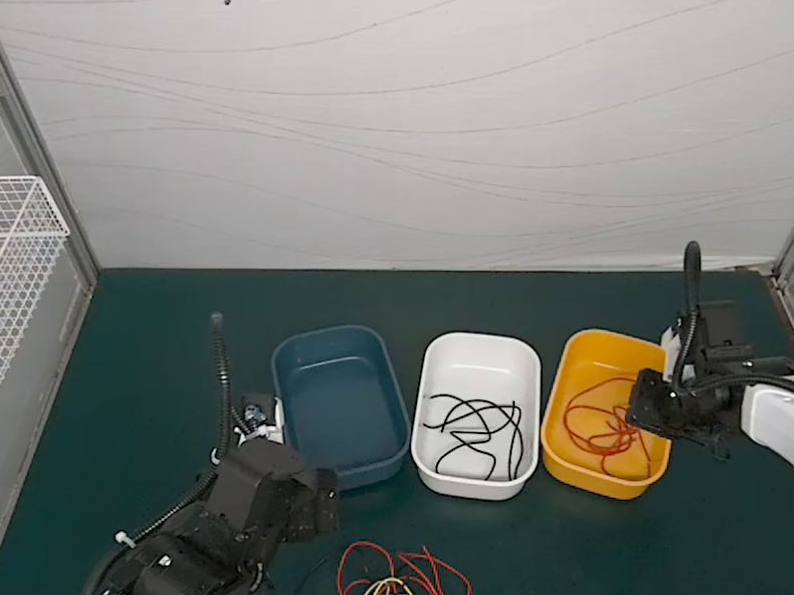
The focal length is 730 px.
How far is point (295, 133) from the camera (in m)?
1.071
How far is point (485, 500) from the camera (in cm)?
96.8
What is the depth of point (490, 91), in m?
0.997
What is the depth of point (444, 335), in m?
1.058
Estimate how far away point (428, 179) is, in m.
1.128
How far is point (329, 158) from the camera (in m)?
1.095
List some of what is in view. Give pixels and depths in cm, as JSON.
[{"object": "black cable", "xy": [472, 423], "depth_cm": 104.2}]
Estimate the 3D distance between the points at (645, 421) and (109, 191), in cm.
86.0
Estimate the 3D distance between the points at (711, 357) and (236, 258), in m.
0.791
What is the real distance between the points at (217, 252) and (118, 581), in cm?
78.3
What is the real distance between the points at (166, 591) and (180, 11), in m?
0.717
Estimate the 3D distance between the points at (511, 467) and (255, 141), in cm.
59.4
